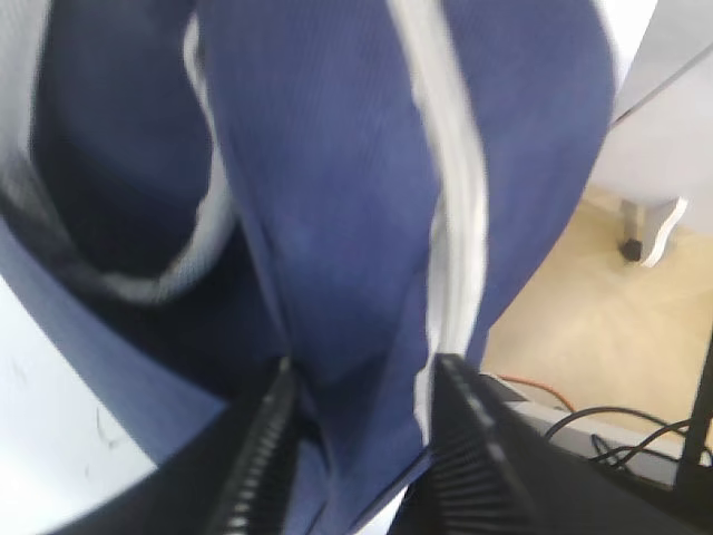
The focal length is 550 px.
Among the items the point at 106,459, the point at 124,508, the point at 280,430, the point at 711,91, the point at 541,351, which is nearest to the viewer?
the point at 124,508

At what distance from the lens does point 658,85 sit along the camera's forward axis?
1037mm

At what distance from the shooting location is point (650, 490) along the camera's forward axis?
1.915ft

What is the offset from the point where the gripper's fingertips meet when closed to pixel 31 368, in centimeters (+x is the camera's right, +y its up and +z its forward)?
(-16.5, -2.4, 15.6)

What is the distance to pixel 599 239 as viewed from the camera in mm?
1374

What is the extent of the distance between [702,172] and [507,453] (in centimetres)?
136.1

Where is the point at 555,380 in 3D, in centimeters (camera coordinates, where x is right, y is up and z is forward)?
(43.5, -28.8, 120.9)

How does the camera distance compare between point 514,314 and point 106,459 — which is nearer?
point 106,459

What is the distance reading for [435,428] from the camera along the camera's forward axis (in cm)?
11.9

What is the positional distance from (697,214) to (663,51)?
1.797 feet

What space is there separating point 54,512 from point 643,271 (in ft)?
4.625

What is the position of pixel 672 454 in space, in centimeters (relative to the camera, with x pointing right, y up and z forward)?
(31.9, -20.7, 55.9)

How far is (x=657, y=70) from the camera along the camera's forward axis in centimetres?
100.7

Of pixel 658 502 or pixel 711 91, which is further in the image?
pixel 711 91

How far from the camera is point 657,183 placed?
129.3cm

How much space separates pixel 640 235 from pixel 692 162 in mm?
244

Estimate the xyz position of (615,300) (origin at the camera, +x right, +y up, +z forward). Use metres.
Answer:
(0.622, -0.123, 1.327)

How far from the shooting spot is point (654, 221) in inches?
53.05

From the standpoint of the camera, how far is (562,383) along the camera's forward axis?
3.969 ft

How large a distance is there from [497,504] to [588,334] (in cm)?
131.3

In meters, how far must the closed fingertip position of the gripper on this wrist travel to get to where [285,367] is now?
0.024

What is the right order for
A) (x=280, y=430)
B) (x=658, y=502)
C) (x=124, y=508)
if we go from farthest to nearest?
(x=658, y=502)
(x=280, y=430)
(x=124, y=508)

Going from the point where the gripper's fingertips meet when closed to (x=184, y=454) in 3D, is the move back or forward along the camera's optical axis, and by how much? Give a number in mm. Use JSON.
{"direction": "back", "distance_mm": 41}

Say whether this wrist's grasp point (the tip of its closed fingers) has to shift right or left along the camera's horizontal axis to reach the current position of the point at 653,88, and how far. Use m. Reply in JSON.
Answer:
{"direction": "right", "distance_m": 0.558}

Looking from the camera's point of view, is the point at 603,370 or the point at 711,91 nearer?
the point at 711,91

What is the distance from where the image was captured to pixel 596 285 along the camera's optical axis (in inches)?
52.21

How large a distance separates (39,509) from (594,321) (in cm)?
124.8
